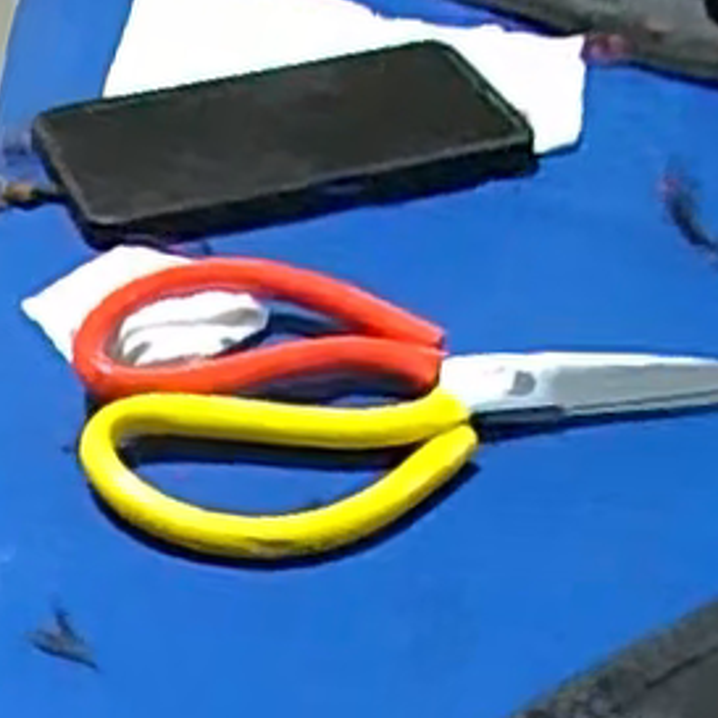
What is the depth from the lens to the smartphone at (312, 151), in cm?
57.0
